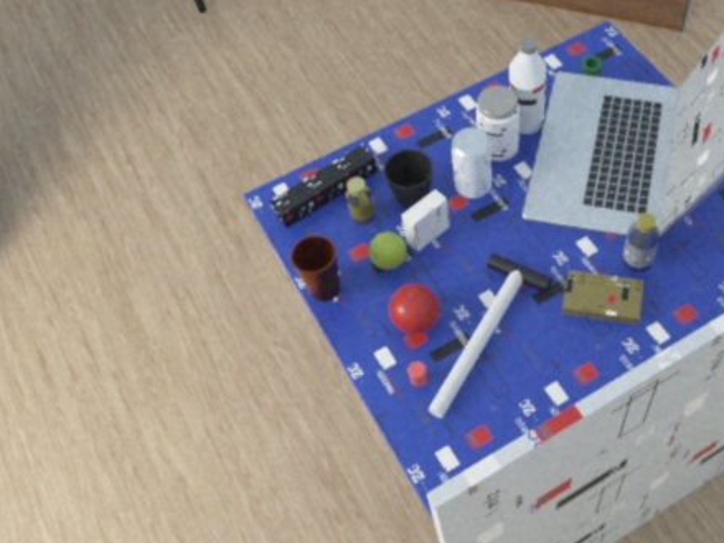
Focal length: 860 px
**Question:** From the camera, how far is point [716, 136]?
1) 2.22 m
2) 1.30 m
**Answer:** 2

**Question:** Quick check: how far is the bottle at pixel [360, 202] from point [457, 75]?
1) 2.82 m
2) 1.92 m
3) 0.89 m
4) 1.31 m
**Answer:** 4

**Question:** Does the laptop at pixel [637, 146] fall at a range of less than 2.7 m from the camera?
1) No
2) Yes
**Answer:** 2

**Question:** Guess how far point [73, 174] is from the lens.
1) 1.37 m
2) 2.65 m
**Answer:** 2

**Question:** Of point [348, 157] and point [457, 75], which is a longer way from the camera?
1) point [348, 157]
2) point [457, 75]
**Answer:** 2

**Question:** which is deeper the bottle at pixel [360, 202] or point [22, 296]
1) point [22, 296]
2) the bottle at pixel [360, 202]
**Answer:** 1

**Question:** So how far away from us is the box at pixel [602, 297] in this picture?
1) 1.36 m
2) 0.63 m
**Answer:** 1

